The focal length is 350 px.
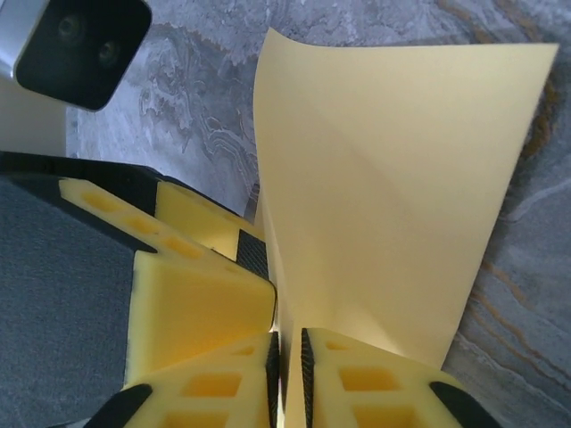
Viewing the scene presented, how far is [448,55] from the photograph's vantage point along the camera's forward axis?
8.4cm

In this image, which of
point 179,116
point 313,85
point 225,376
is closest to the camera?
point 225,376

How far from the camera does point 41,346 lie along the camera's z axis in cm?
7.5

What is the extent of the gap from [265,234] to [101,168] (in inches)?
2.75

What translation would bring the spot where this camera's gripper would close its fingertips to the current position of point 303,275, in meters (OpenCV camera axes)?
(0.005, -0.013, 0.034)

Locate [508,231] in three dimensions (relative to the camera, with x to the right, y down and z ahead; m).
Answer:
(0.050, 0.004, 0.077)

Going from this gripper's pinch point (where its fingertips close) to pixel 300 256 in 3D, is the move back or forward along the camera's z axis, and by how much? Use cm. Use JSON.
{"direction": "forward", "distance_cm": 3.5}

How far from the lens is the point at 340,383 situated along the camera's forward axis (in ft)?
0.20

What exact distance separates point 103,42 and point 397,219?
0.11 meters

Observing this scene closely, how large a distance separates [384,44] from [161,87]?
184 millimetres

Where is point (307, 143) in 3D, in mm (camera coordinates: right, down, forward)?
(7, -26, 125)

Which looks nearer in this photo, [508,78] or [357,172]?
[508,78]

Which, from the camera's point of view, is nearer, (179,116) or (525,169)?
(525,169)

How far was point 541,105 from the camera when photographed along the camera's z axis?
72 mm

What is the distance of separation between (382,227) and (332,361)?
43 mm

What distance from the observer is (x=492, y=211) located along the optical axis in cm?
7.8

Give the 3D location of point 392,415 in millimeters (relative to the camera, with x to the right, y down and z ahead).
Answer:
(18, 34, 57)

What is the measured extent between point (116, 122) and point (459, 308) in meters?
0.34

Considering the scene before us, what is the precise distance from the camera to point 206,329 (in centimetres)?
8.3

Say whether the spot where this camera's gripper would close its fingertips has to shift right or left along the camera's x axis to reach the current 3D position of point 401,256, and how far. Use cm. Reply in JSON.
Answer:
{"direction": "right", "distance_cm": 3.1}

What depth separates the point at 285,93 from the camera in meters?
0.13

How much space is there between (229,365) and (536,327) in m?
0.07

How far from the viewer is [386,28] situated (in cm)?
9.9

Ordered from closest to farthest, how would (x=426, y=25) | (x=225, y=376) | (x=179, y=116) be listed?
(x=225, y=376)
(x=426, y=25)
(x=179, y=116)

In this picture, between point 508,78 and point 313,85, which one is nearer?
point 508,78

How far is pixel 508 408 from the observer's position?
7.8cm

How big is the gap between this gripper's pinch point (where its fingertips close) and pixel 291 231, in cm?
4.9
